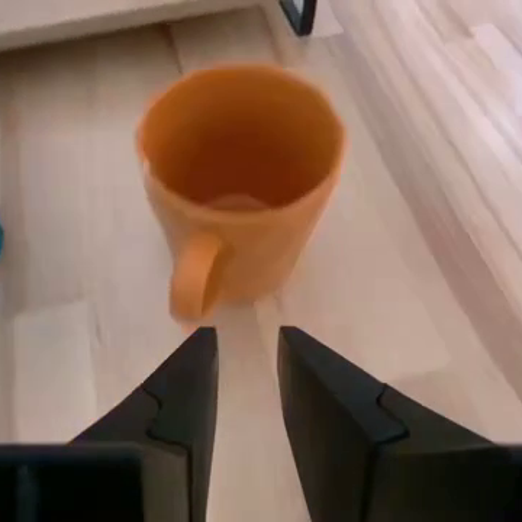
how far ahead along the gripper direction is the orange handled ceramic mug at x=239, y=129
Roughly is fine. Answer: 0.15 m.
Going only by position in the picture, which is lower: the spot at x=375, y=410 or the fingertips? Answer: The spot at x=375, y=410.
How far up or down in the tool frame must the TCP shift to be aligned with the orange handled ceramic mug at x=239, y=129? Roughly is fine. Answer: Up by 0.04 m.
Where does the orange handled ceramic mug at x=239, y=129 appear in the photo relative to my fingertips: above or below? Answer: Above.
